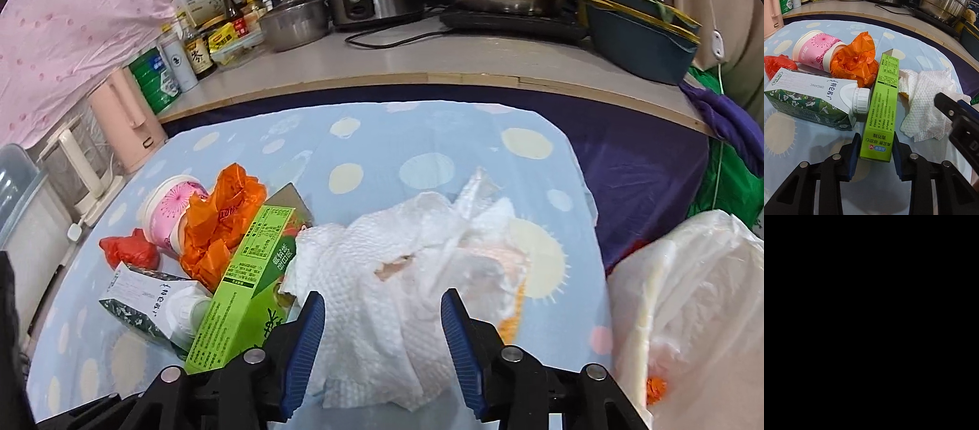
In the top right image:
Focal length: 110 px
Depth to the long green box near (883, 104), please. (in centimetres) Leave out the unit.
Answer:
11.7
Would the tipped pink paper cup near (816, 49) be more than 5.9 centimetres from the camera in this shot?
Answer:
yes
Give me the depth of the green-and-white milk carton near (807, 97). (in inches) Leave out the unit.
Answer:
3.9
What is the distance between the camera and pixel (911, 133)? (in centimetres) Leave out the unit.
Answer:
14.8
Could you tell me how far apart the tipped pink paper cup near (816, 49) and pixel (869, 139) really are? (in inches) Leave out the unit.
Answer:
5.8
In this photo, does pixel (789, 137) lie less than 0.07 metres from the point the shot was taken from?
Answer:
no
